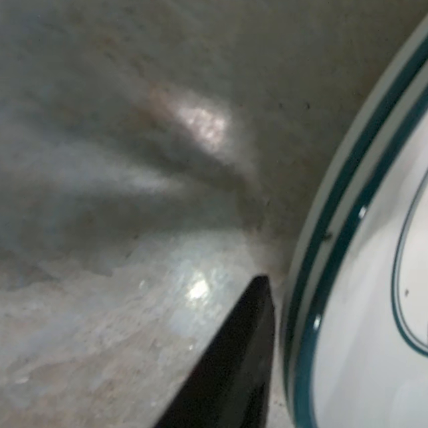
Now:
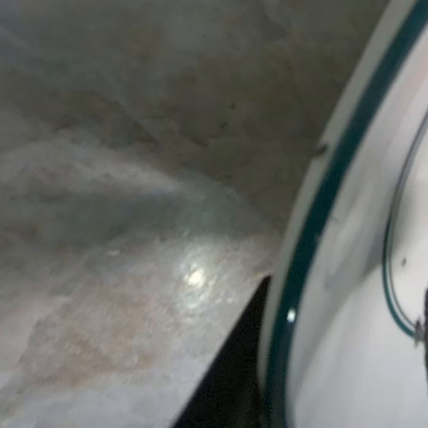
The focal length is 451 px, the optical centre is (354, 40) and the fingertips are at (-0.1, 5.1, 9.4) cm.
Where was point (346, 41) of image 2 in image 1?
[253, 163]
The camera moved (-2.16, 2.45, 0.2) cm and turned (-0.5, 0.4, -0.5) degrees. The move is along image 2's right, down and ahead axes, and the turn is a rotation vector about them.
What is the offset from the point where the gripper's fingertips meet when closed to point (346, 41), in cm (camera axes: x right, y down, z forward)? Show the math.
Match in image 1: (253, 163)
Lens distortion: small
With the camera's turn undone = (253, 163) rotated by (0.5, -0.4, 0.5) degrees = (249, 158)
Parallax in y = 158 − 41 = 117 px
Pixels from centre = 158 − 40 = 118 px
Depth = (focal length × move down − pixels from centre × move ahead) ÷ parallax = (451 × 2.45 − 118 × 0.2) ÷ 117 = (1104.95 − 23.6) ÷ 117 = 1081.35 ÷ 117 = 9.2 cm
Right of the camera = (x − centre x) × depth ÷ focal length = (346 − 354) × 9.2 ÷ 451 = -0.2 cm
Down from the camera = (y − centre y) × depth ÷ focal length = (41 − 40) × 9.2 ÷ 451 = 0.0 cm
Offset = (right, down, depth) − fingertips = (-0.2, 0.0, 9.2) − (-0.1, 5.1, 9.4) = (-0.1, -5.1, -0.2) cm
Is that point where the fingertips would close? no
